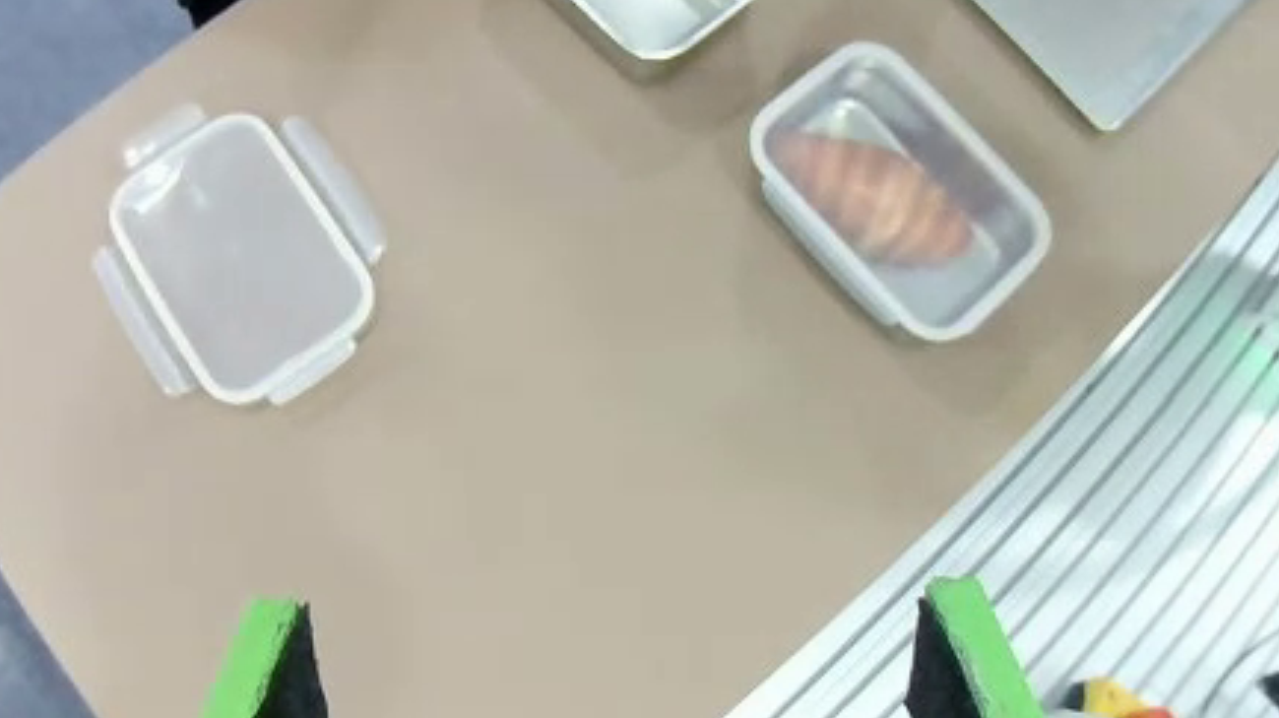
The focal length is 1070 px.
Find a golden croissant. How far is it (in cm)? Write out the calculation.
Pixel: (869, 193)
Edge pixels: (814, 134), (942, 261)
Apparent size = sqrt((942 - 814)**2 + (261 - 134)**2) = 180 px
Actual size ~ 12.3 cm
Depth = focal length * actual size / apparent size = 1070 * 12.3 / 180 = 73.1 cm
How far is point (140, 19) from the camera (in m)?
1.666
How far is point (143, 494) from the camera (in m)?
0.638
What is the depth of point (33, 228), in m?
0.679
